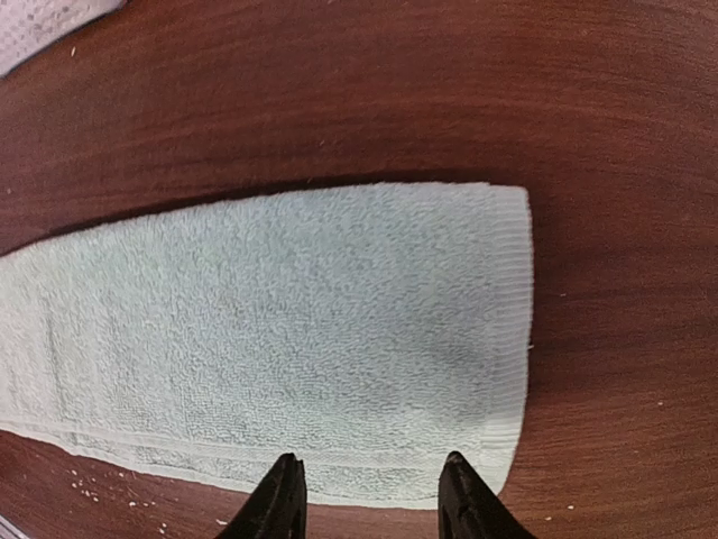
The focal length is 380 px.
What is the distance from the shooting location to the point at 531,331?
0.141 m

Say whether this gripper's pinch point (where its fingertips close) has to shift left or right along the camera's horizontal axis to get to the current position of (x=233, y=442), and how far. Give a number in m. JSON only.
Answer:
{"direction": "left", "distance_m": 0.063}

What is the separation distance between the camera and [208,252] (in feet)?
0.522

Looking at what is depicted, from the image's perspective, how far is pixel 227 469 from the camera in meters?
0.159

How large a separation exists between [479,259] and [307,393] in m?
0.089

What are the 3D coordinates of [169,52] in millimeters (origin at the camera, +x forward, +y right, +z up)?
(169, -108, 119)

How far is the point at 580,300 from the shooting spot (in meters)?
0.137

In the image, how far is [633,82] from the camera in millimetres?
132

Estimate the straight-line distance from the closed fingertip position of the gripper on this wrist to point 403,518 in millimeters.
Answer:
84

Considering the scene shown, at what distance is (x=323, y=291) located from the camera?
152 millimetres

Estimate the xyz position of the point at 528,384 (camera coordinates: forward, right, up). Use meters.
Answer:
(0.141, 0.067, -0.048)

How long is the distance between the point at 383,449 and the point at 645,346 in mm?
123

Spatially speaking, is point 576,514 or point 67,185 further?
point 67,185

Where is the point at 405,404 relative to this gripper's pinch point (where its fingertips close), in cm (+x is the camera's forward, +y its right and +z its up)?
(5.5, 1.5, -0.1)

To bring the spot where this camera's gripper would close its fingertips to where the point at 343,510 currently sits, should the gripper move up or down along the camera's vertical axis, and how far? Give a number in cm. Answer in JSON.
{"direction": "down", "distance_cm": 5.8}

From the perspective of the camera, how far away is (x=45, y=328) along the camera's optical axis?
0.587 ft

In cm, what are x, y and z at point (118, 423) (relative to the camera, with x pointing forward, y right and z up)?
(16.8, -13.6, -8.7)

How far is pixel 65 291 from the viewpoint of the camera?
0.175 metres

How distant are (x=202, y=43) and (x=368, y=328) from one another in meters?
0.169

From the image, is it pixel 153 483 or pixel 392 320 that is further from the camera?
pixel 153 483

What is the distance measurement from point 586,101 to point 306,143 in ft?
0.410

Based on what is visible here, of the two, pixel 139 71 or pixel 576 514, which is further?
pixel 139 71

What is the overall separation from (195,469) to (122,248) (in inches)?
4.68

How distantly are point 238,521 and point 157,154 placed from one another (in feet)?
0.564

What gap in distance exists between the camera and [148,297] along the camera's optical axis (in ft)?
0.541
